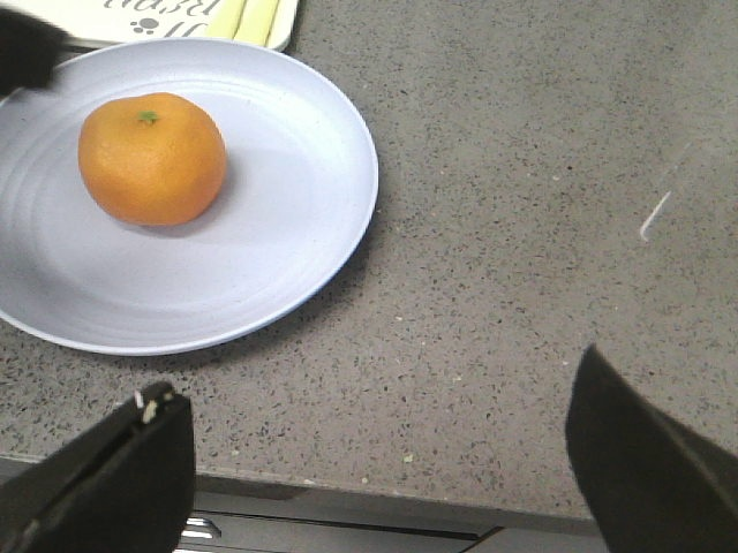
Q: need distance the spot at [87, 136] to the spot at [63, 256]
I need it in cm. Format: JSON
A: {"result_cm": 7.0}
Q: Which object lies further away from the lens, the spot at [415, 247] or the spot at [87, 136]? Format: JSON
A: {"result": "spot at [415, 247]"}
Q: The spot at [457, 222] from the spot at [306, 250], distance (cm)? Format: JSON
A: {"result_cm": 9.5}
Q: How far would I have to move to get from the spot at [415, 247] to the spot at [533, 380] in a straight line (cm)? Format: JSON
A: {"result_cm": 9.9}
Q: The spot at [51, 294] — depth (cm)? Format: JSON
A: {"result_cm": 29.8}
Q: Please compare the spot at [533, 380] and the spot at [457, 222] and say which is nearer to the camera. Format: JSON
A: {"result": "spot at [533, 380]"}
